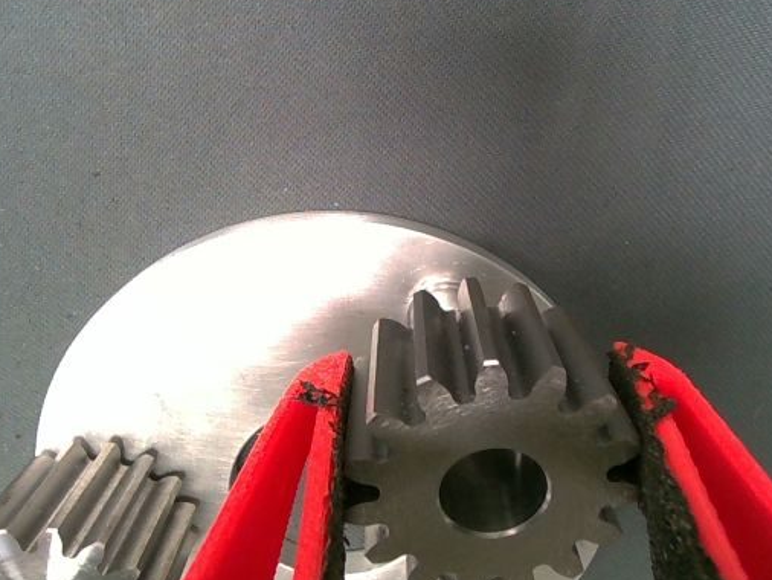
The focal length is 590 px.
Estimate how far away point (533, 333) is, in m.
0.084
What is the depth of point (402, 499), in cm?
7.9
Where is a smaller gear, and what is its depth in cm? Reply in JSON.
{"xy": [45, 565], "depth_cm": 11.1}
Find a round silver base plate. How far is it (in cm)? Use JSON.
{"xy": [183, 365], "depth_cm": 13.1}
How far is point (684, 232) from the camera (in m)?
0.137
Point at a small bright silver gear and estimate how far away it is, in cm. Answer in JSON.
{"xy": [498, 428], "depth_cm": 7.7}
